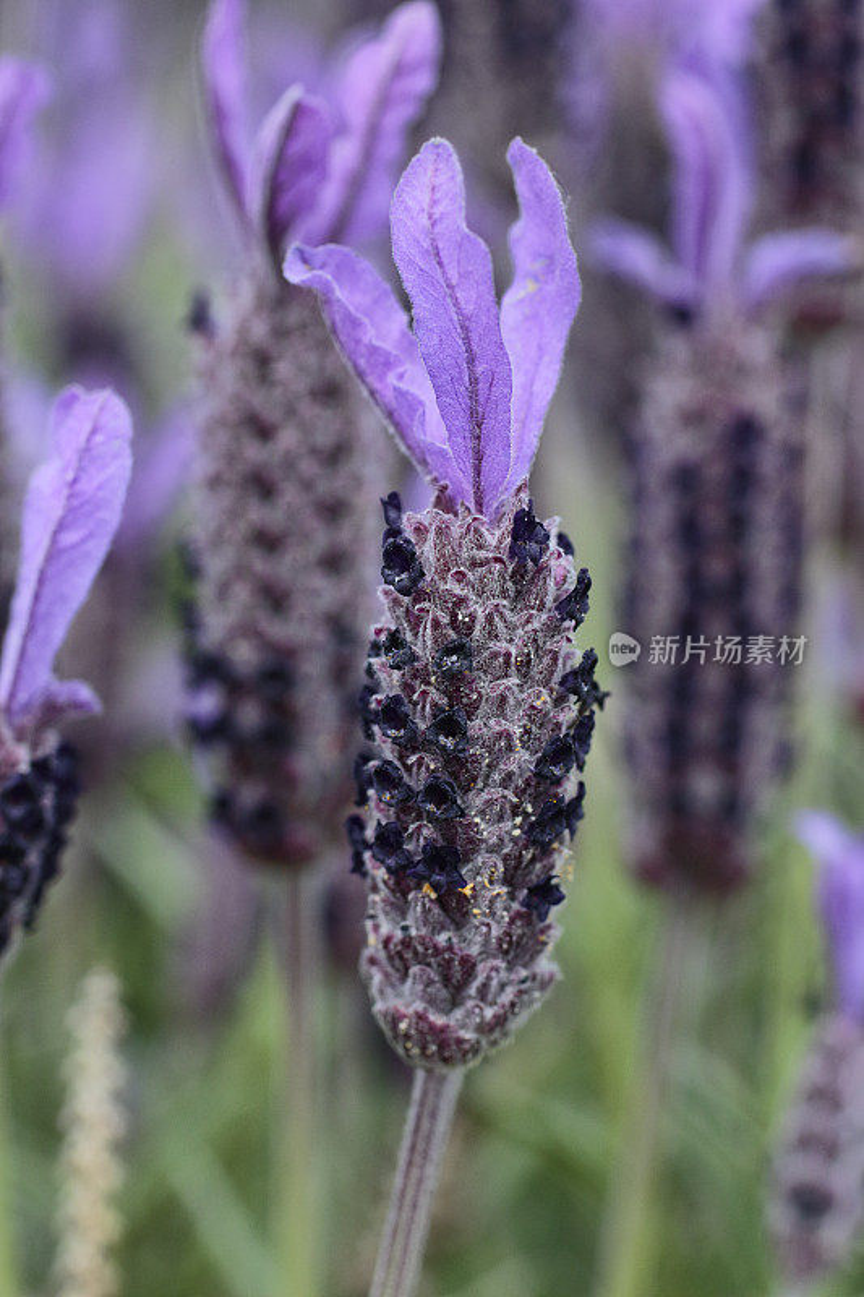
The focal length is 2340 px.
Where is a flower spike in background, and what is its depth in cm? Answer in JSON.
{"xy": [710, 496], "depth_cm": 15.7}
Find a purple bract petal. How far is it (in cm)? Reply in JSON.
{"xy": [456, 318], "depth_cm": 10.2}
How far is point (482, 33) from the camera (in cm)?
18.5
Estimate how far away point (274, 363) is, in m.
0.134
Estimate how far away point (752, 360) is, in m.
0.160
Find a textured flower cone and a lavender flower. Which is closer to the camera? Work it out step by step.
Textured flower cone: pixel (281, 571), depth ≈ 13.7 cm
Lavender flower: pixel (467, 620), depth ≈ 10.5 cm
Depths: 10.5 < 13.7
Closer: lavender flower
